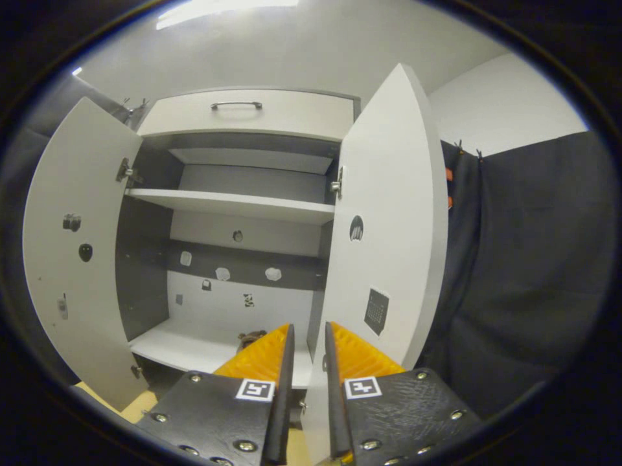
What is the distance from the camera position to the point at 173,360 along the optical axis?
0.34 meters

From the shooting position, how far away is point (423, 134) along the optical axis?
122 millimetres

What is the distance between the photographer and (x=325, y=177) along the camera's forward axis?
2.184ft

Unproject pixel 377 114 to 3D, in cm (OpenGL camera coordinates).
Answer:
(8.1, 16.3, -20.6)

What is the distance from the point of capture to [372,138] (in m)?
0.22

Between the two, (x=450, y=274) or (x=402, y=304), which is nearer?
(x=402, y=304)

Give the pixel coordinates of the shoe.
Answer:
[251,336]

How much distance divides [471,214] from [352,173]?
0.81 m

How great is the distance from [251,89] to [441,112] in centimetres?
166.3

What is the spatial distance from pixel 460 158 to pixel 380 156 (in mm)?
930

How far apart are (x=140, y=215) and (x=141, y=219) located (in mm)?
13

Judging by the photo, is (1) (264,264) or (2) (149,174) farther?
(1) (264,264)

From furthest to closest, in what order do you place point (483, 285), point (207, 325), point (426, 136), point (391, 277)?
point (483, 285) > point (207, 325) > point (391, 277) > point (426, 136)

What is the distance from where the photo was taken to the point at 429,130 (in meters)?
0.12

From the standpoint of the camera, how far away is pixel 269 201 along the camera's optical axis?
15.04 inches

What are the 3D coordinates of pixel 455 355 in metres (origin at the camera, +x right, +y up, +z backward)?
(0.694, -0.653, -0.651)

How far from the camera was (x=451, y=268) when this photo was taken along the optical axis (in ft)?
2.35

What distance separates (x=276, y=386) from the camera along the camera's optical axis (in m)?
0.07

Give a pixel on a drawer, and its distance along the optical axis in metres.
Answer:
(241, 113), 0.362 metres

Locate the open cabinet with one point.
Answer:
(236, 207)
